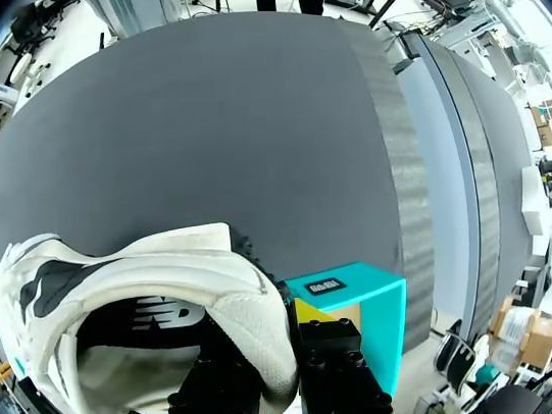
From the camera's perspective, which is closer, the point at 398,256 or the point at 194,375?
the point at 194,375

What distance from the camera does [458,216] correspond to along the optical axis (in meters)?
0.595

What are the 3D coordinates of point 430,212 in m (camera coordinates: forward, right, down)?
(0.444, 0.388, 0.009)

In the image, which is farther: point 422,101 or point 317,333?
point 422,101

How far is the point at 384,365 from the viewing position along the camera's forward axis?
29.6cm

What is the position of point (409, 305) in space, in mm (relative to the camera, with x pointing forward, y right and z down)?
(424, 335, 243)

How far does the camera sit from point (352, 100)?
0.417 metres

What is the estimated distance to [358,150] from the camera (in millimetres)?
411

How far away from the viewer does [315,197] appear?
391mm

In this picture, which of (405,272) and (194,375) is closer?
(194,375)

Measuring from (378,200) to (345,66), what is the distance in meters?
0.329

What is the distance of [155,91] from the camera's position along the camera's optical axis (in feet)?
1.149

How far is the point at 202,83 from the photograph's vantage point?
0.367m

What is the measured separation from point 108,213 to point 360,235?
1.639ft

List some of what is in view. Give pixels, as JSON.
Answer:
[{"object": "sneaker", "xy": [139, 305]}]

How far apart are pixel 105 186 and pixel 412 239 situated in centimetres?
67.3

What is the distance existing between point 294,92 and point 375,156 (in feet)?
0.712

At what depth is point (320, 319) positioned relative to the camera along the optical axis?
0.088m
